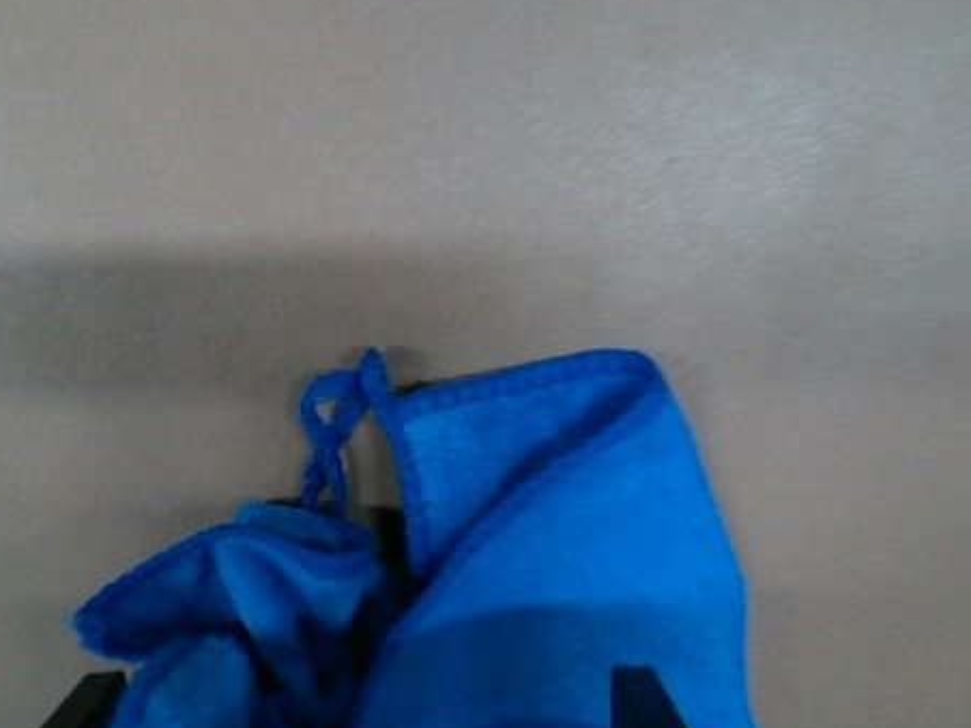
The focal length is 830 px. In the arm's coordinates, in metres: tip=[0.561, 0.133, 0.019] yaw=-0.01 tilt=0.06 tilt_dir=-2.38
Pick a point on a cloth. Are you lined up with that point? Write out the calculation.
Cloth: pixel (346, 724)
Where the gripper would land: (371, 685)
Offset right in the picture ~ -0.004 m
Offset up in the picture ~ -0.005 m
Picture right, in the arm's axes = (cos(yaw), sin(yaw)) = (cos(-0.01), sin(-0.01)) = (1.000, -0.010)
Picture up, in the arm's axes = (-sin(yaw), cos(yaw)) = (0.010, 1.000)
Move = offset right * picture right + offset up * picture up = -0.004 * (1.000, -0.010) + (-0.005) * (0.010, 1.000) = (-0.004, -0.005) m
Goal = tip + move = (0.561, 0.133) + (-0.004, -0.005) = (0.557, 0.128) m
Distance to move = sqrt((-0.004)**2 + (-0.005)**2) = 0.006 m
Lined up (within 0.02 m)? 0.006 < 0.02, so yes
